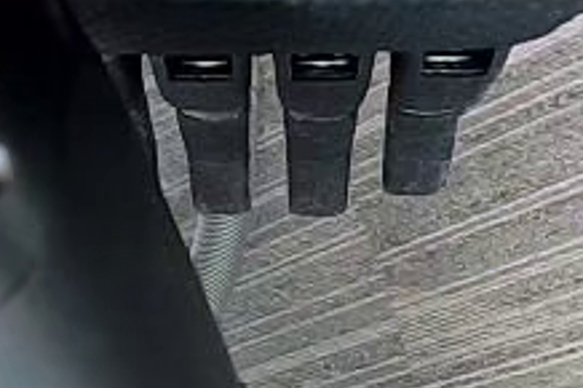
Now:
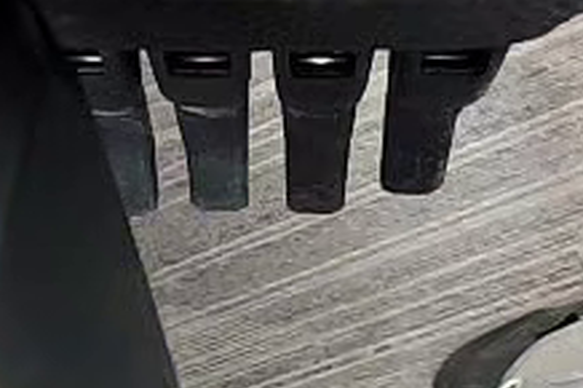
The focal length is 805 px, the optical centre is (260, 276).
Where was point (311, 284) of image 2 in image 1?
[551, 265]
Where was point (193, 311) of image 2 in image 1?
[423, 292]
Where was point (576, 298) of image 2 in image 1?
out of view
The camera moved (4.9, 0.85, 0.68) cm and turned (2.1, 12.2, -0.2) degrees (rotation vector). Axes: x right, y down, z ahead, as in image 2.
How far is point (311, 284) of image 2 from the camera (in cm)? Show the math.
Match in image 1: (551, 265)
Lens distortion: small
Corrected for the turn = (551, 265) rotated by (-2.1, -12.2, 0.2) degrees = (368, 295)
Disparity in x = 368 - 311 = 57 px
Pixels from centre = 368 - 260 = 108 px
Depth = (focal length · move right - pixels from centre · move ahead) / disparity = (805 · 4.9 - 108 · 0.68) / 57 = (3944.5 - 73.44) / 57 = 3871.06 / 57 = 67.9 cm
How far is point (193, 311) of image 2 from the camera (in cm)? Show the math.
Match in image 1: (423, 292)
Lens distortion: small
Corrected for the turn = (423, 292) rotated by (-2.1, -12.2, 0.2) degrees = (249, 321)
Disparity in x = 249 - 193 = 56 px
Pixels from centre = 249 - 260 = -11 px
Depth = (focal length · move right - pixels from centre · move ahead) / disparity = (805 · 4.9 - (-11) · 0.68) / 56 = (3944.5 - (-7.48)) / 56 = 3951.98 / 56 = 70.6 cm
